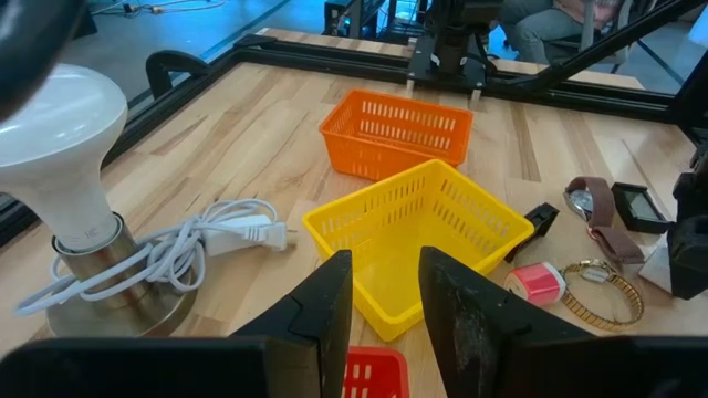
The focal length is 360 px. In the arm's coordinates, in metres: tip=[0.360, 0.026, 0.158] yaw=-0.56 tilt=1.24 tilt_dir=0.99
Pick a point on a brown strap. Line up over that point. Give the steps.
Brown strap: pixel (623, 252)
Spot straight below the gripper: below the image
Offset right in the image: about 0.237 m
Offset up in the image: about 0.147 m
Image right, in the arm's axes = (cos(yaw), sin(yaw)) = (cos(-0.56), sin(-0.56)) = (0.847, -0.531)
Image up, in the arm's axes = (-sin(yaw), cos(yaw)) = (0.531, 0.847)
Move = offset right * image right + offset up * image up = 0.237 * (0.847, -0.531) + 0.147 * (0.531, 0.847) = (0.279, -0.001) m
Target = tip + move = (0.360, 0.026) + (0.279, -0.001) = (0.639, 0.025) m
Distance to move = sqrt(0.279^2 + (-0.001)^2) = 0.279 m
Lined up already (within 0.02 m)? 0.279 >= 0.02, so no
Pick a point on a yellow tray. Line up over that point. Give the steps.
Yellow tray: pixel (424, 208)
Spot straight below the gripper: below the image
Offset right in the image: about 0.065 m
Offset up in the image: about 0.206 m
Image right, in the arm's axes = (cos(yaw), sin(yaw)) = (cos(-0.56), sin(-0.56)) = (0.847, -0.531)
Image up, in the arm's axes = (-sin(yaw), cos(yaw)) = (0.531, 0.847)
Move = offset right * image right + offset up * image up = 0.065 * (0.847, -0.531) + 0.206 * (0.531, 0.847) = (0.164, 0.140) m
Target = tip + move = (0.360, 0.026) + (0.164, 0.140) = (0.524, 0.166) m
Distance to move = sqrt(0.164^2 + 0.140^2) = 0.216 m
Lined up already (within 0.02 m)? 0.216 >= 0.02, so no
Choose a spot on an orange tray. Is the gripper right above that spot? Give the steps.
Orange tray: pixel (387, 132)
Spot straight below the gripper: below the image
Offset right in the image: about 0.036 m
Offset up in the image: about 0.345 m
Image right, in the arm's axes = (cos(yaw), sin(yaw)) = (cos(-0.56), sin(-0.56)) = (0.847, -0.531)
Image up, in the arm's axes = (-sin(yaw), cos(yaw)) = (0.531, 0.847)
Move = offset right * image right + offset up * image up = 0.036 * (0.847, -0.531) + 0.345 * (0.531, 0.847) = (0.214, 0.273) m
Target = tip + move = (0.360, 0.026) + (0.214, 0.273) = (0.574, 0.299) m
Distance to move = sqrt(0.214^2 + 0.273^2) = 0.347 m
Lined up (within 0.02 m)? 0.347 >= 0.02, so no
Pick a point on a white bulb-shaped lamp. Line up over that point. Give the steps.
White bulb-shaped lamp: pixel (60, 134)
Spot straight below the gripper: below the image
Offset right in the image: about -0.145 m
Offset up in the image: about 0.071 m
Image right, in the arm's axes = (cos(yaw), sin(yaw)) = (cos(-0.56), sin(-0.56)) = (0.847, -0.531)
Image up, in the arm's axes = (-sin(yaw), cos(yaw)) = (0.531, 0.847)
Move = offset right * image right + offset up * image up = -0.145 * (0.847, -0.531) + 0.071 * (0.531, 0.847) = (-0.085, 0.137) m
Target = tip + move = (0.360, 0.026) + (-0.085, 0.137) = (0.275, 0.163) m
Distance to move = sqrt((-0.085)^2 + 0.137^2) = 0.161 m
Lined up already (within 0.02 m)? 0.161 >= 0.02, so no
